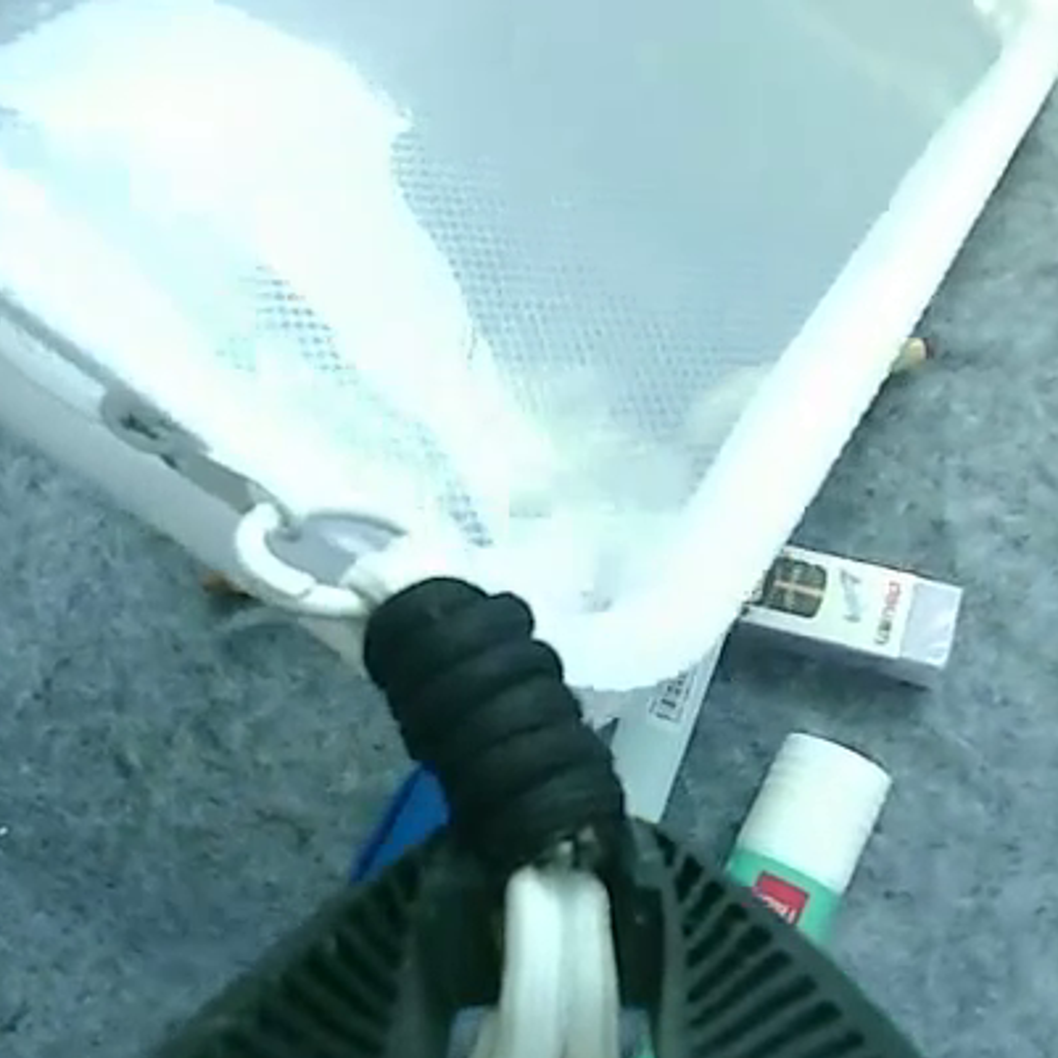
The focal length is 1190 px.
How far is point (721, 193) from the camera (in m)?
0.246
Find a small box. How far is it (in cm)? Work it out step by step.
Location: (853, 610)
Opposite edges: (839, 654), (869, 563)
Size in pixels = √((869 - 839)² + (654 - 563)²) = 96 px
True size ≈ 1.7 cm
Depth = focal length × true size / size in pixels = 1190 × 1.7 / 96 = 21.1 cm
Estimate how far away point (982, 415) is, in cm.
23.2
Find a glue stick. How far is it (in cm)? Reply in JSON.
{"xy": [806, 819], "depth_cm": 19.3}
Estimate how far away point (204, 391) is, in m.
0.139
